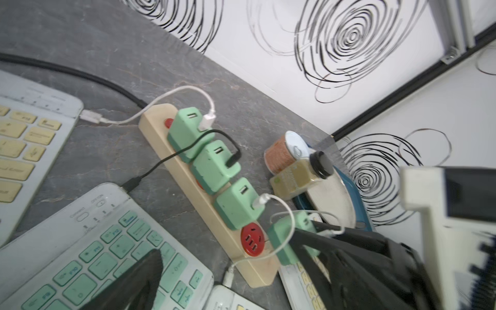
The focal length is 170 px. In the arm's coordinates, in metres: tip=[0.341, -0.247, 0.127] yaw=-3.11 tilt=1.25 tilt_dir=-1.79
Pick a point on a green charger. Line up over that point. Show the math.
Green charger: pixel (233, 202)
Going straight down, the gripper lands at: (173, 278)
Offset right in the picture ≈ 0.024 m
Offset up in the picture ≈ 0.056 m
Picture right, in the arm's axes = (cos(yaw), sin(yaw)) = (cos(-3.11), sin(-3.11)) = (-1.000, -0.032)
Picture up, in the arm's axes = (-sin(yaw), cos(yaw)) = (0.032, -1.000)
Move = offset right · picture right + offset up · picture up = 0.024 · (-1.000, -0.032) + 0.056 · (0.032, -1.000) = (-0.022, -0.057) m
New position = tip + move = (0.341, -0.247) + (-0.022, -0.057) = (0.319, -0.304) m
Length of the move = √((-0.022)² + (-0.057)²) = 0.061 m
Already lined up (within 0.02 m)? 0.061 ≥ 0.02, so no
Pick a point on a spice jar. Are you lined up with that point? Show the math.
Spice jar: pixel (300, 176)
Going straight down, the gripper lands at: (173, 278)
Offset right in the picture ≈ 0.146 m
Offset up in the picture ≈ 0.133 m
Picture right, in the arm's axes = (cos(yaw), sin(yaw)) = (cos(-3.11), sin(-3.11)) = (-1.000, -0.032)
Picture up, in the arm's axes = (-sin(yaw), cos(yaw)) = (0.032, -1.000)
Move = offset right · picture right + offset up · picture up = 0.146 · (-1.000, -0.032) + 0.133 · (0.032, -1.000) = (-0.142, -0.138) m
New position = tip + move = (0.341, -0.247) + (-0.142, -0.138) = (0.199, -0.385) m
Length of the move = √((-0.142)² + (-0.138)²) = 0.198 m
Lined up (within 0.02 m)? 0.198 ≥ 0.02, so no
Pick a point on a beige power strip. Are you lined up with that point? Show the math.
Beige power strip: pixel (259, 271)
Going straight down, the gripper lands at: (173, 278)
Offset right in the picture ≈ 0.087 m
Offset up in the picture ≈ 0.009 m
Picture right, in the arm's axes = (cos(yaw), sin(yaw)) = (cos(-3.11), sin(-3.11)) = (-1.000, -0.032)
Picture up, in the arm's axes = (-sin(yaw), cos(yaw)) = (0.032, -1.000)
Move = offset right · picture right + offset up · picture up = 0.087 · (-1.000, -0.032) + 0.009 · (0.032, -1.000) = (-0.087, -0.012) m
New position = tip + move = (0.341, -0.247) + (-0.087, -0.012) = (0.254, -0.259) m
Length of the move = √((-0.087)² + (-0.012)²) = 0.088 m
Lined up (within 0.02 m)? 0.088 ≥ 0.02, so no
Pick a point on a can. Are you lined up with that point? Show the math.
Can: pixel (288, 149)
Going straight down, the gripper lands at: (173, 278)
Offset right in the picture ≈ 0.140 m
Offset up in the picture ≈ 0.191 m
Picture right, in the arm's axes = (cos(yaw), sin(yaw)) = (cos(-3.11), sin(-3.11)) = (-1.000, -0.032)
Picture up, in the arm's axes = (-sin(yaw), cos(yaw)) = (0.032, -1.000)
Move = offset right · picture right + offset up · picture up = 0.140 · (-1.000, -0.032) + 0.191 · (0.032, -1.000) = (-0.134, -0.195) m
New position = tip + move = (0.341, -0.247) + (-0.134, -0.195) = (0.207, -0.442) m
Length of the move = √((-0.134)² + (-0.195)²) = 0.237 m
Lined up (within 0.02 m)? 0.237 ≥ 0.02, so no
